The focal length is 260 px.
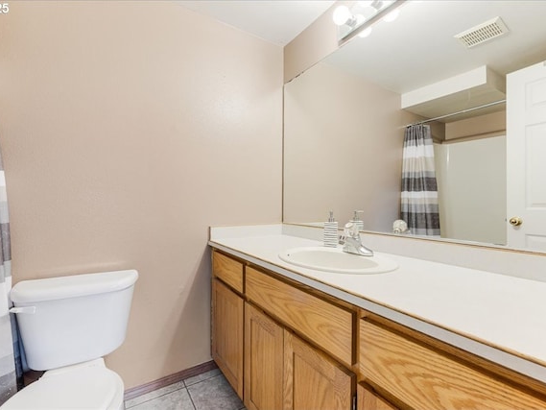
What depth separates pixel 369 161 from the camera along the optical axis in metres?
1.46

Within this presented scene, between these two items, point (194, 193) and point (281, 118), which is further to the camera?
point (281, 118)

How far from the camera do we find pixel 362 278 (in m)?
0.83

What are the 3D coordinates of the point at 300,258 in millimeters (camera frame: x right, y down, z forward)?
(141, 271, 1323)

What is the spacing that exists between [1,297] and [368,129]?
1.83 m

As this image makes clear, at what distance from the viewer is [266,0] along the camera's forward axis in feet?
4.92

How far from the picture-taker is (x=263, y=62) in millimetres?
1863

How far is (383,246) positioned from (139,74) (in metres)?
1.56

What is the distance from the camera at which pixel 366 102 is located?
150 centimetres

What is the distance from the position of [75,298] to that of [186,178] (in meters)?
0.79

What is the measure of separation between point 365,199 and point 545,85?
0.78 meters

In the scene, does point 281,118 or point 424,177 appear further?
point 281,118

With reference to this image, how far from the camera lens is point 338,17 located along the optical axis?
1.45 meters

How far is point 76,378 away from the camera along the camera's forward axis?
101cm

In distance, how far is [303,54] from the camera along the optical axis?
1797mm

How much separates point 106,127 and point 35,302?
854 millimetres

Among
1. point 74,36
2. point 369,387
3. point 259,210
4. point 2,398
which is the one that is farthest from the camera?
point 259,210

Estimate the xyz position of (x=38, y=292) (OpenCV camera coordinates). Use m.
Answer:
(-0.94, 0.35, 1.05)

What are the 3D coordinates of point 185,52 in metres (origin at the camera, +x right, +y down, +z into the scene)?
(-0.52, -0.91, 1.56)

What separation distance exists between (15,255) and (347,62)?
1.95 metres

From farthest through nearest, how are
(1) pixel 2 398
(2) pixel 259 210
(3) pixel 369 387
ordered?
(2) pixel 259 210 → (1) pixel 2 398 → (3) pixel 369 387

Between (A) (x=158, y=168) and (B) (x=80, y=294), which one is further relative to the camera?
(A) (x=158, y=168)

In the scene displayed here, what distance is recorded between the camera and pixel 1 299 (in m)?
1.01
